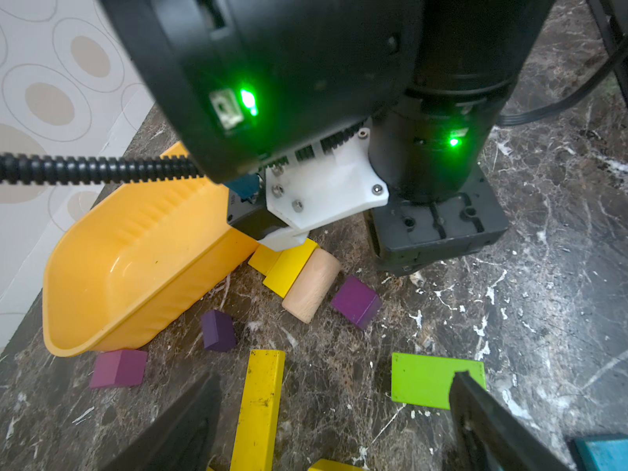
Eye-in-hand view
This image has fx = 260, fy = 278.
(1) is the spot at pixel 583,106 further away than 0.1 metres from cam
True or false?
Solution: True
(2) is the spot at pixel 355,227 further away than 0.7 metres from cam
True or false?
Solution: False
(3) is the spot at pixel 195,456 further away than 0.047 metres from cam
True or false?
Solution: True
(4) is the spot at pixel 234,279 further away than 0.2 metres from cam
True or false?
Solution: True
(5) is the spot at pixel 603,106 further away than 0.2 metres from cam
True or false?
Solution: True
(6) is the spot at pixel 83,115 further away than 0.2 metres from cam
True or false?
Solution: True
